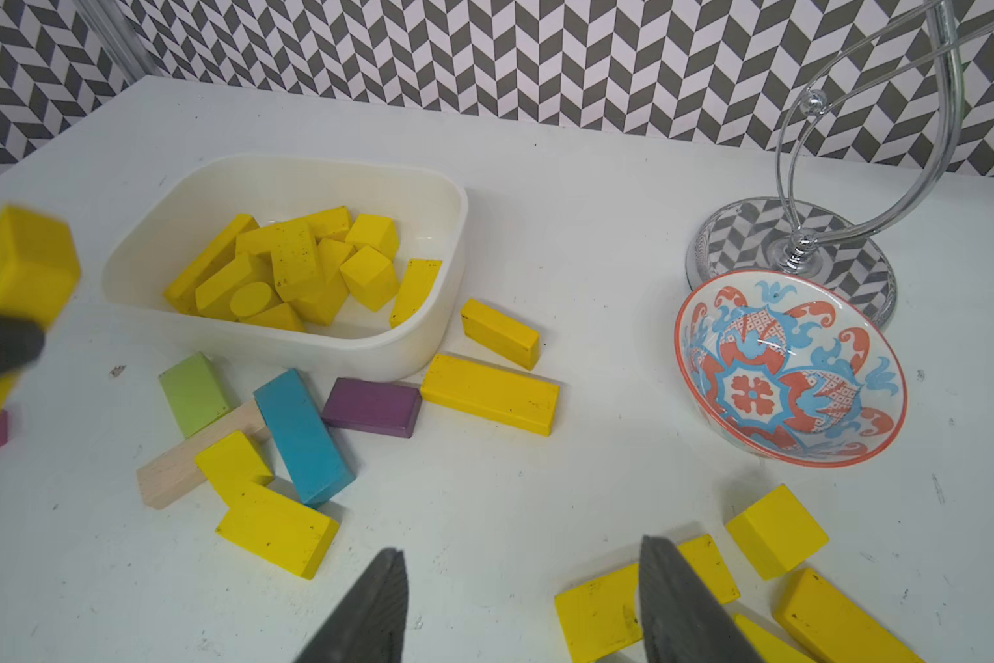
### Does the yellow brick located at (778,534) appear on the left or right relative to the tool tip?
right

### For alignment with the lime-green block located at (192,388), what lateral step should the arm take?
left by 215 millimetres

### Which is closer to the manipulator's fingertips, the yellow block located at (19,279) or the patterned bowl located at (791,371)?
the yellow block

### Say the depth of the yellow brick located at (778,534).
around 225 millimetres

